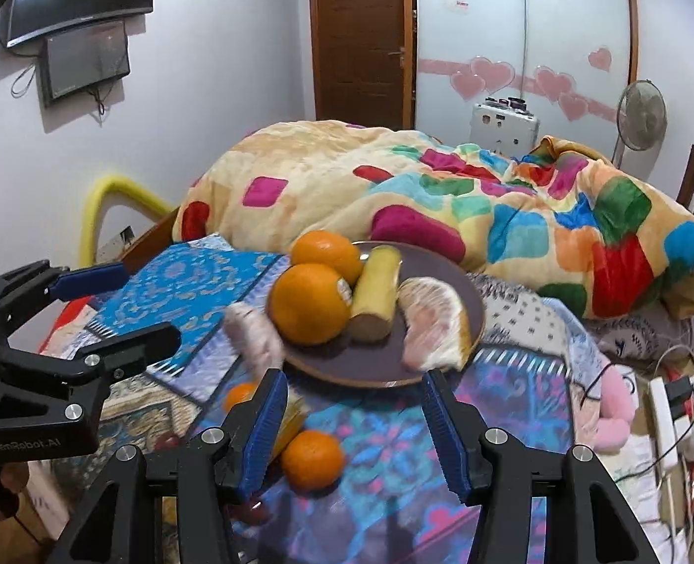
**So how far is the peeled pomelo segment located at [435, 321] from the colourful patchwork blanket located at [459, 197]?**
It's about 42.6 cm.

**So how far is the dark round plate located at [474, 315] from the point at [159, 207]?**
It's about 148.1 cm.

**So how far is the point at [382, 488] from the point at [353, 300]?**
It's about 14.5 cm.

**So how far is the point at [375, 138] from the point at [380, 126]?**
It's about 177.3 cm.

**So how far is the point at [385, 85] from the point at [256, 182]?**
It's about 216.0 cm.

**Nearer to camera: the colourful patchwork blanket located at [459, 197], or the peeled pomelo segment located at [435, 321]?**
The peeled pomelo segment sits closer.

**The point at [159, 207] — depth?**
It's 125.1 cm away.

